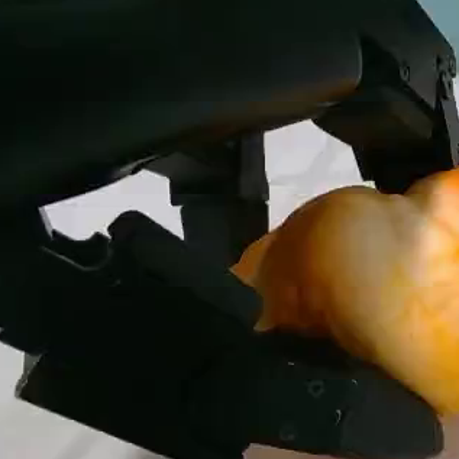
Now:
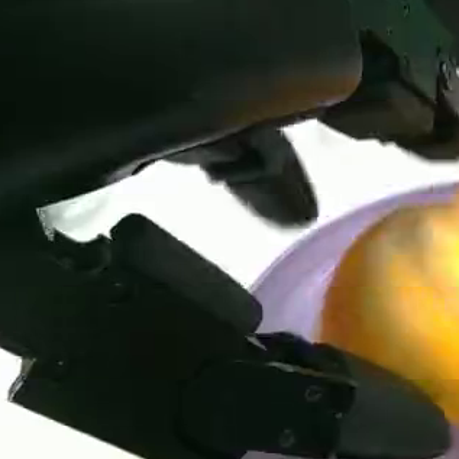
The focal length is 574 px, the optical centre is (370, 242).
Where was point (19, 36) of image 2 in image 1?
on the gripper
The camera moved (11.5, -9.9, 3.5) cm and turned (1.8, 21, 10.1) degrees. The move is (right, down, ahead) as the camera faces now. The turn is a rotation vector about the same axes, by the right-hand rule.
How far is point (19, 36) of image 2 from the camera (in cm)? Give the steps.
Match in image 1: it moves with the camera, so can't triangulate
Estimated depth: about 5.4 cm
